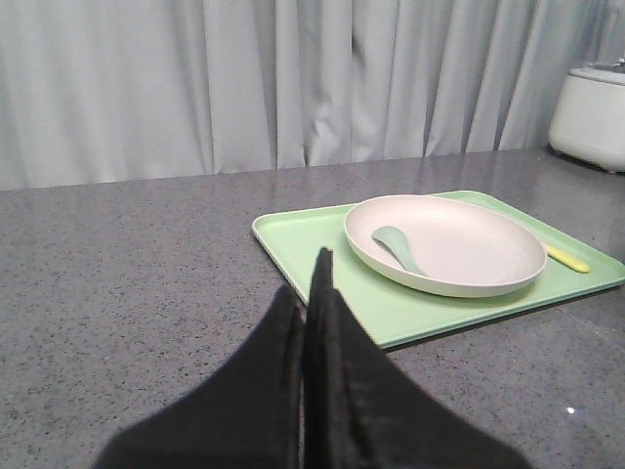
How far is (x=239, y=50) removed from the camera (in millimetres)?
713

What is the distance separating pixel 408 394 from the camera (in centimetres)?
7.4

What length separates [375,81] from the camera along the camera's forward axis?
0.836 meters

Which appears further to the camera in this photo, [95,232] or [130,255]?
[95,232]

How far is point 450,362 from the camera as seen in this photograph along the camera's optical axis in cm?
39.9

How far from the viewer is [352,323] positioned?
0.098 meters

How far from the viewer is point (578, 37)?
99.3 cm

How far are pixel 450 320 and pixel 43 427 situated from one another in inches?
13.11

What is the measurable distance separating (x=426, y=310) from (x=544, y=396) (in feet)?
0.400

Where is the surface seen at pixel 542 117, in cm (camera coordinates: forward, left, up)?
(104.6, -49.7, 20.6)

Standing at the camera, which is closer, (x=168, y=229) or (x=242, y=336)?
(x=242, y=336)

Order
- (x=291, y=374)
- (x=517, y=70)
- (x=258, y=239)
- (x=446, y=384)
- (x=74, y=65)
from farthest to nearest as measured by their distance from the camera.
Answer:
(x=517, y=70) → (x=74, y=65) → (x=258, y=239) → (x=446, y=384) → (x=291, y=374)

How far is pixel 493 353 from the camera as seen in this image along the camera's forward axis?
1.360 ft

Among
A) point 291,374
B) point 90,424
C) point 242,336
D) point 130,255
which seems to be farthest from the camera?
point 130,255

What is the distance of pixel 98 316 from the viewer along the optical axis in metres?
0.426

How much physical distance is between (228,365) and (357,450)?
0.090 feet

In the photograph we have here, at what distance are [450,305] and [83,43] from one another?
0.561 meters

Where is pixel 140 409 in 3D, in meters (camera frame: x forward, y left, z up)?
(0.335, 0.120, -0.137)

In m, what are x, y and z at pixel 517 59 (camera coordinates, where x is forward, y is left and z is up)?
(0.959, -0.405, 0.305)

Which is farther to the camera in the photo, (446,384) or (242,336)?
(242,336)

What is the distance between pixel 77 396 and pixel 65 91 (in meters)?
0.456

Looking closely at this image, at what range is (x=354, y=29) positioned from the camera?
0.801 m

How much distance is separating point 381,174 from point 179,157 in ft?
1.111
